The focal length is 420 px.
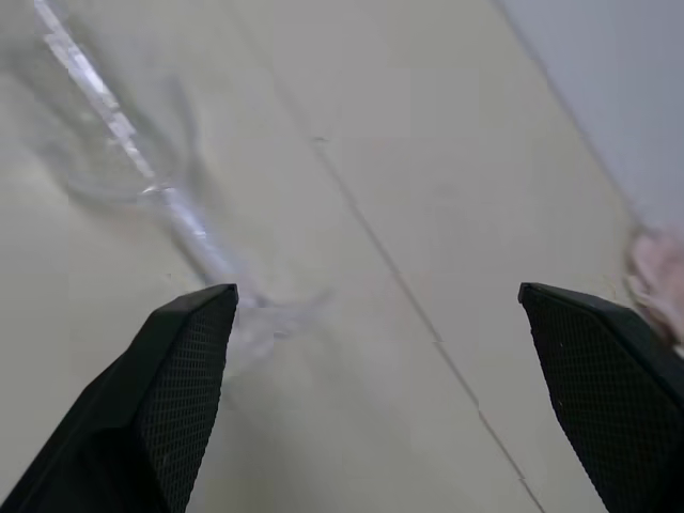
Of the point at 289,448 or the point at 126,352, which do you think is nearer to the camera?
the point at 126,352

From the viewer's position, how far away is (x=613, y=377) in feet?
0.223

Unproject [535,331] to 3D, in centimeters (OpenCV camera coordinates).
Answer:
(4.6, 1.7, 9.6)

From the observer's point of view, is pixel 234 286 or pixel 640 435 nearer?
pixel 640 435

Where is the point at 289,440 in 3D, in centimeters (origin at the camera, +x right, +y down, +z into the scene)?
(-2.3, 8.8, 20.1)

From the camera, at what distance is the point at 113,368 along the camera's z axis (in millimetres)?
63

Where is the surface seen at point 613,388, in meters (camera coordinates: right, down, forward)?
(0.046, 0.022, 0.068)

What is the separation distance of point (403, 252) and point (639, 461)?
226mm

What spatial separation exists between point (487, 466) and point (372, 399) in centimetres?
9.4

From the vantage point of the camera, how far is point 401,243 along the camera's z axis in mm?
288

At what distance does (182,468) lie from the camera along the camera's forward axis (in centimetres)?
6.8

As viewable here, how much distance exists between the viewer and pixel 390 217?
0.953 feet

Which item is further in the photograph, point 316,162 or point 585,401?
point 316,162

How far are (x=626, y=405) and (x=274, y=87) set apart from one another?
0.258 meters

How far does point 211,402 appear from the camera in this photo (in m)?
0.083

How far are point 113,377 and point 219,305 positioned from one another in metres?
0.030

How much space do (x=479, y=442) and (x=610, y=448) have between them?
0.220 meters

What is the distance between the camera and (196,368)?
0.245ft

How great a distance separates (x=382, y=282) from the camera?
270 mm

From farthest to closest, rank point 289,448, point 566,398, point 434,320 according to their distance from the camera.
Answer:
1. point 434,320
2. point 289,448
3. point 566,398

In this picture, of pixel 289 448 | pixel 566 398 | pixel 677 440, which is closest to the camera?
pixel 677 440

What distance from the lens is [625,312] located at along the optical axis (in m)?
0.073
